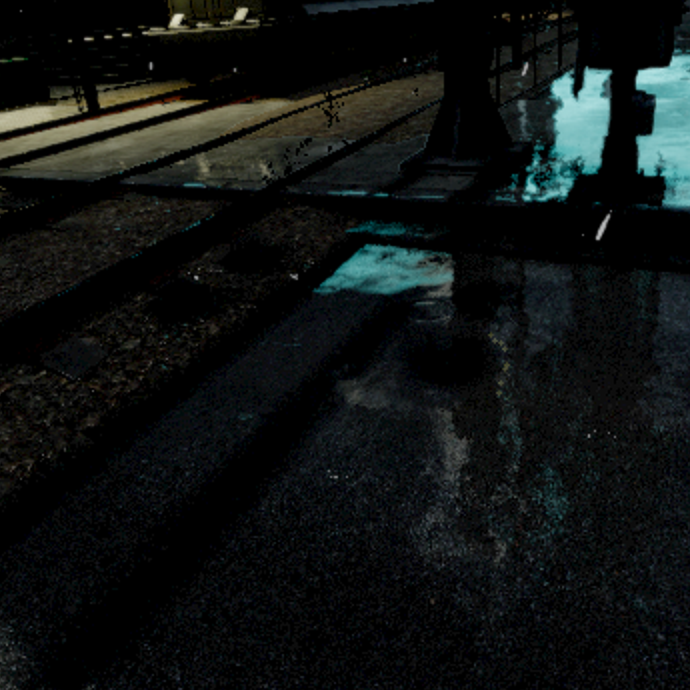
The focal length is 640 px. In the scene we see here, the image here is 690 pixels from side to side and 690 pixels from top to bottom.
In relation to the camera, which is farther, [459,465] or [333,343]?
[333,343]

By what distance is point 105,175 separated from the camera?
7212 mm

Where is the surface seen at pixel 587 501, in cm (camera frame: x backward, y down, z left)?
(-258, 58, -94)

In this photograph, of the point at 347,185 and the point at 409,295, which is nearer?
the point at 409,295

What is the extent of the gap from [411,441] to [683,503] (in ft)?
3.67

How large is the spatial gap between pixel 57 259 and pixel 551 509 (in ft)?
14.5

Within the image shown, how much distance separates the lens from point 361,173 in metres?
6.30

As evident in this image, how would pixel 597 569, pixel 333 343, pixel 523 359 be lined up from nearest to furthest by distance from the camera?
1. pixel 597 569
2. pixel 523 359
3. pixel 333 343

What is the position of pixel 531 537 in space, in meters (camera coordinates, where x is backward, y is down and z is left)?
(-2.47, 0.68, -0.69)

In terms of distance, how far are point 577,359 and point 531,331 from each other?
0.38 m

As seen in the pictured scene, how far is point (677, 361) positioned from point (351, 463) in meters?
1.79

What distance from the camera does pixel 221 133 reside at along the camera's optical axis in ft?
29.9

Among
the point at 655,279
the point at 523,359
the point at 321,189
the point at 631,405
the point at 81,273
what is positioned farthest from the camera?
the point at 321,189

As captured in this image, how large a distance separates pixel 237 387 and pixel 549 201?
9.48 feet

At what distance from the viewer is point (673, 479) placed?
2.62 metres

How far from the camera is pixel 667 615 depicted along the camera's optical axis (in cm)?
214

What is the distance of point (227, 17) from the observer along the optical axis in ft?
40.7

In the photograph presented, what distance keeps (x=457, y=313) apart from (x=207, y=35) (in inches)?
435

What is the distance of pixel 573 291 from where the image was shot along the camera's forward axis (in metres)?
4.13

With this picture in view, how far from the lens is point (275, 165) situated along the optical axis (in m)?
6.98

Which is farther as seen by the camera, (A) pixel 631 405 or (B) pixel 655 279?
(B) pixel 655 279

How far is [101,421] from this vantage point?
3.39 meters

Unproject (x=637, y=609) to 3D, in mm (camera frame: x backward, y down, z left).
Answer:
(-2169, 819, -936)
